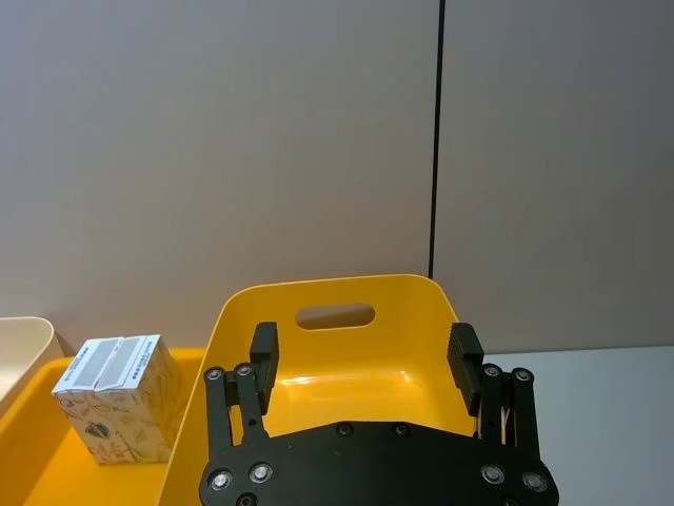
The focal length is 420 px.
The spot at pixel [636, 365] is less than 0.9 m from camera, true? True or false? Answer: true
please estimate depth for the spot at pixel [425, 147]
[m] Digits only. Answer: 0.346
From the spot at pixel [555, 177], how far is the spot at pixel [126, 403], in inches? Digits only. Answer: 15.7
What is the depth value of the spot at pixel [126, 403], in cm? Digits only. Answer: 32.2
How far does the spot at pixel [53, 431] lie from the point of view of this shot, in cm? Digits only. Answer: 38.5
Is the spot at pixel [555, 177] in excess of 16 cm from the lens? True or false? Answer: true
